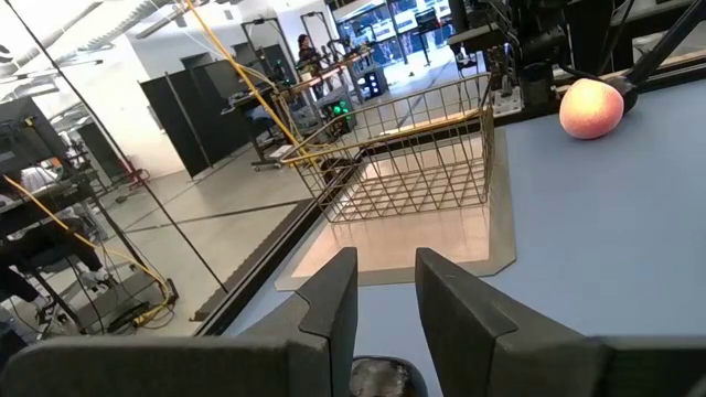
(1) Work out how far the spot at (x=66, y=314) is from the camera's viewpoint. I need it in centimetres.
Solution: approx. 259.0cm
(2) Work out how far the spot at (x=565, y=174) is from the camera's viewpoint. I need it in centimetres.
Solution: approx. 44.8cm
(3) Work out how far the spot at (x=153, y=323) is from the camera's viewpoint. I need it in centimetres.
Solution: approx. 235.3cm
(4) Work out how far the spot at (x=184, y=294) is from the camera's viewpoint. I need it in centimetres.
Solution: approx. 257.7cm
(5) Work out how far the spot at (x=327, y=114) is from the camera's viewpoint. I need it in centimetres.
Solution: approx. 518.5cm
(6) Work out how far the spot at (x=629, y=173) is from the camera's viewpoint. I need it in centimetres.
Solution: approx. 40.1cm
